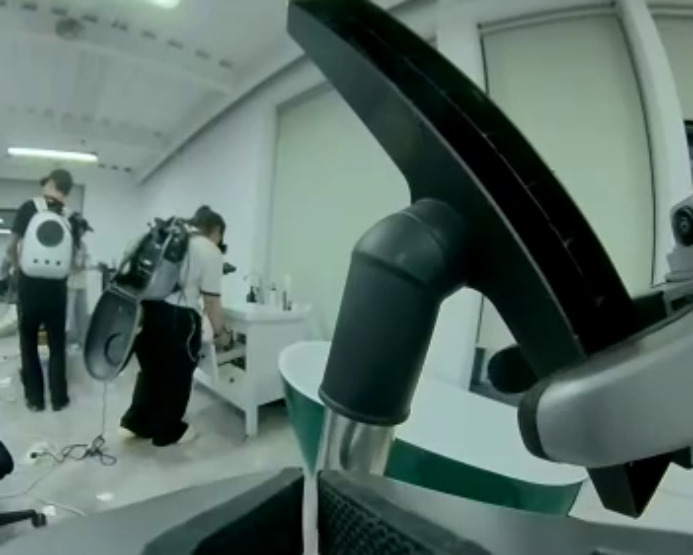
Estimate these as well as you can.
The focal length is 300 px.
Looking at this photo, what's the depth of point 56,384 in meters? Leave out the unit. 1.44
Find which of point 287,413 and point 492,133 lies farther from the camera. point 287,413
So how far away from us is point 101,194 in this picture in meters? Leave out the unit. 3.99
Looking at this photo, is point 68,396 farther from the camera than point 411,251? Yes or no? yes
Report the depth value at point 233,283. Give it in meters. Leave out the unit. 2.57
